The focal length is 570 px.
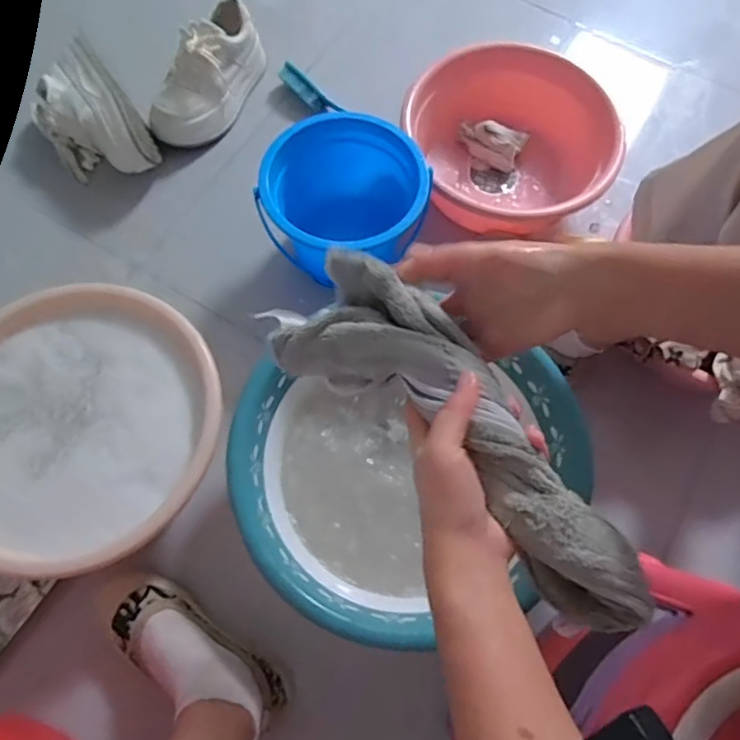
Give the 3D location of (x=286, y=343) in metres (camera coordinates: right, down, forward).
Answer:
(-0.061, -0.020, 0.420)

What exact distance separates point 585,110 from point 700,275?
0.640m

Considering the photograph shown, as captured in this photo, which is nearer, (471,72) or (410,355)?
(410,355)

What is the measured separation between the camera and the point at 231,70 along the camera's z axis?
863mm

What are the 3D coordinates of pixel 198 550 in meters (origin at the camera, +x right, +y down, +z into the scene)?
(-0.207, 0.218, 0.692)

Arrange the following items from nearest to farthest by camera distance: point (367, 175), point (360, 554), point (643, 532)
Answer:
point (360, 554) → point (643, 532) → point (367, 175)

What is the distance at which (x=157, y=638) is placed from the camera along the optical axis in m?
0.576

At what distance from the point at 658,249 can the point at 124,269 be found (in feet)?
2.328

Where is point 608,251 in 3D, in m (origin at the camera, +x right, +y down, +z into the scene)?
(0.146, -0.072, 0.350)

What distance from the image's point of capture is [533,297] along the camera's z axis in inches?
14.43

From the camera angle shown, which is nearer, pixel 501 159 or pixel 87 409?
pixel 87 409

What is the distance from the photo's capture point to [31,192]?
84.9 centimetres

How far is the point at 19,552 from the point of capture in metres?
0.574

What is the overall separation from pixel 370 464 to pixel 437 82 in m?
0.565

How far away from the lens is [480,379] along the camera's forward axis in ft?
1.182

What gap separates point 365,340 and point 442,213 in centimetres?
50.7

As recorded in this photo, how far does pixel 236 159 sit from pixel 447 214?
342 mm

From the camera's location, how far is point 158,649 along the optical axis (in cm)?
57.0

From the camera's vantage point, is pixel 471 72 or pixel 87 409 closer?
pixel 87 409

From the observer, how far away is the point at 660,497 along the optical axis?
72.0 centimetres

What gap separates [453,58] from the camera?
2.688ft

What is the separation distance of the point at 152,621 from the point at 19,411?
280mm

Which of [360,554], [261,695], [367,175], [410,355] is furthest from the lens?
[367,175]
